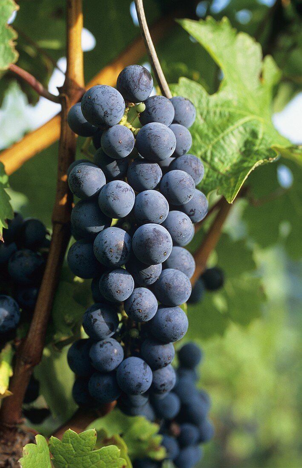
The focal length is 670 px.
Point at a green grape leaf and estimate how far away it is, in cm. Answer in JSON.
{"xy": [232, 108], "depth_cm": 28.7}
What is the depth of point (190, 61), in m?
0.371
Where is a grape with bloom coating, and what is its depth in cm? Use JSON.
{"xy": [102, 106], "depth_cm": 21.8}
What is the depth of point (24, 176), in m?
0.377
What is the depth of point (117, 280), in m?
0.222
